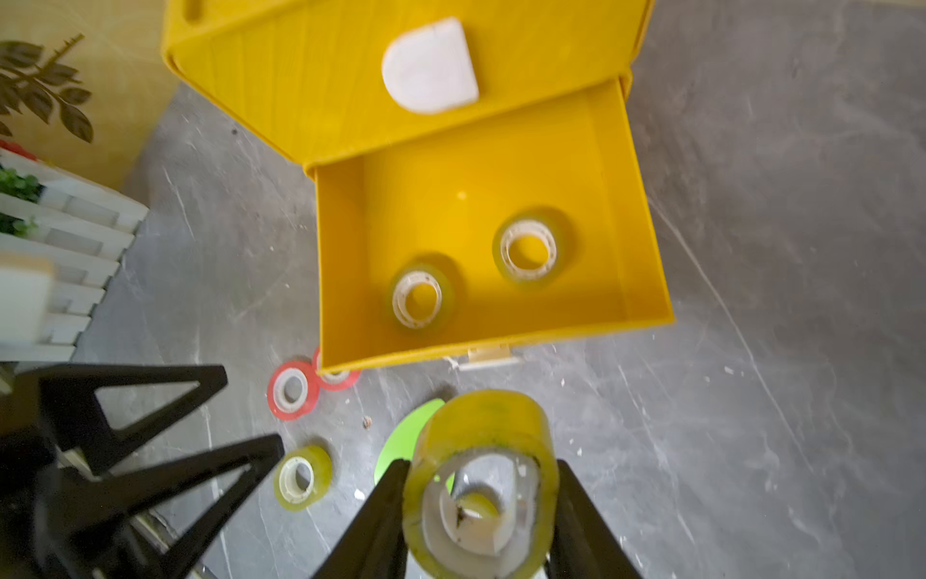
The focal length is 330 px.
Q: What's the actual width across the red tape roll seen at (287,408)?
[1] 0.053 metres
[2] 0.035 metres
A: 1
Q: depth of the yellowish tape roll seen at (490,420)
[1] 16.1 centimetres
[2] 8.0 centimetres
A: 2
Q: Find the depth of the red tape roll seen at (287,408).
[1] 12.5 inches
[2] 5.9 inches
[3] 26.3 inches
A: 1
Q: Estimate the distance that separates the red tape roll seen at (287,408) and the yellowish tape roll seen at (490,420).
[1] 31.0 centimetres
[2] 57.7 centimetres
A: 1
